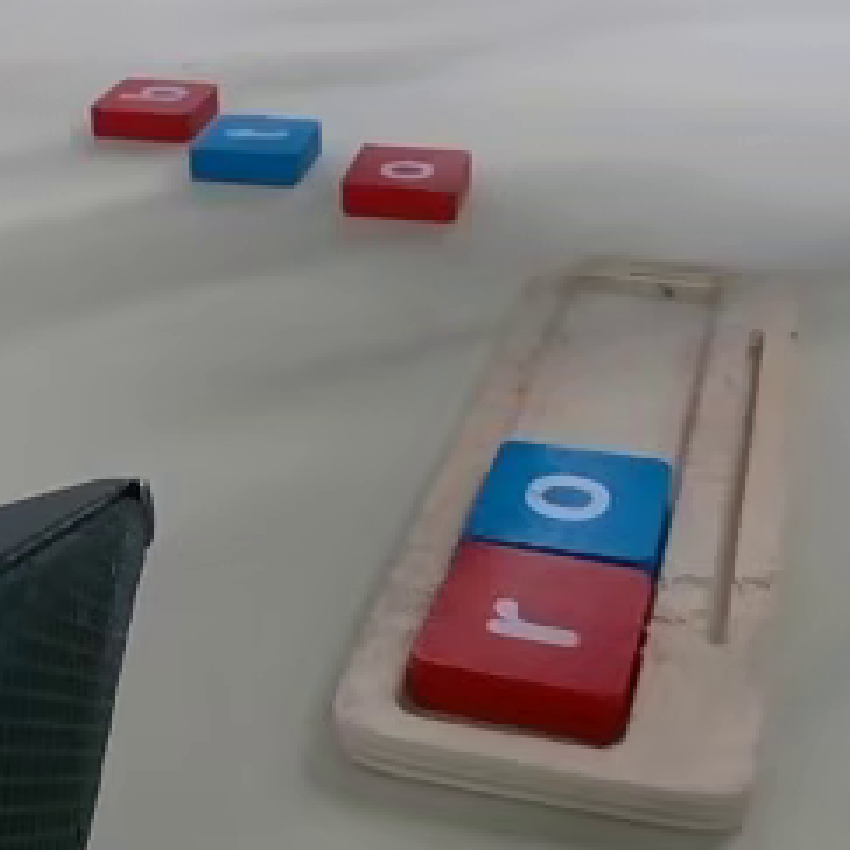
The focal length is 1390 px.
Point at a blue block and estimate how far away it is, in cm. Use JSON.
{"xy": [592, 505], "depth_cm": 21.4}
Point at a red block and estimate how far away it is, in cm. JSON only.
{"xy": [529, 645], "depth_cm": 18.6}
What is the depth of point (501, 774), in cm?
17.7
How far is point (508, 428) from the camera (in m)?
0.24
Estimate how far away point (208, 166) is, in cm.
35.4
